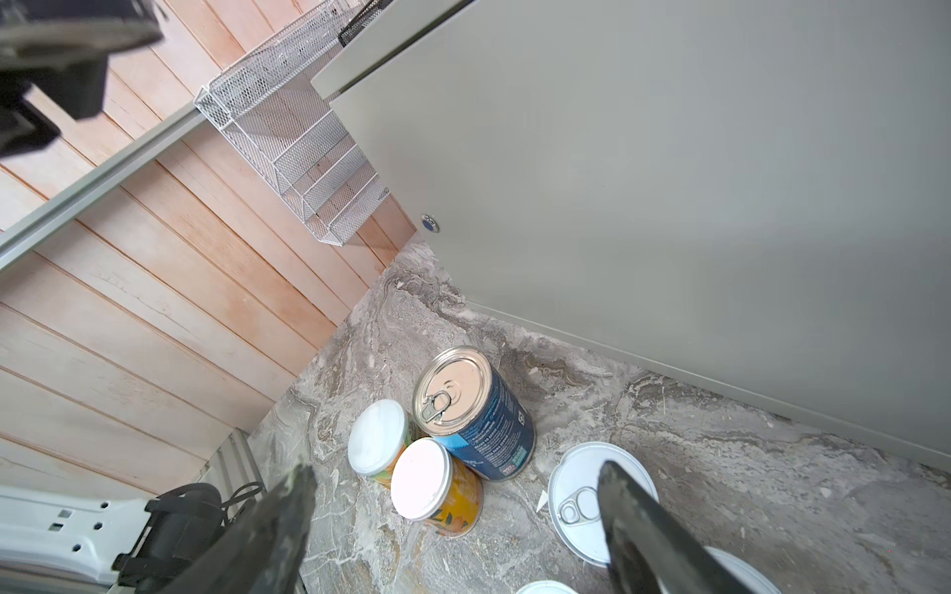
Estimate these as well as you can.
What's the sideways correction so the jaws line up with the blue metal-topped can? Answer in millimetres. Answer: 16 millimetres right
Estimate how much forward motion is left before the fingertips draw even with the yellow-orange label at (453, 518). Answer in millimetres. Answer: Around 123 millimetres
How far left or right of the fingertips is the yellow-orange label at (453, 518)? Answer in millimetres. Answer: 4 millimetres right
Along the approach vector, what's the offset from the TCP to the blue metal-topped can? Answer in millimetres. Answer: Around 152 millimetres
In the gripper's frame of reference, is the yellow-orange label at (453, 518) up or down from the jaws' axis, and how much? Answer in millimetres. Answer: 227 millimetres down
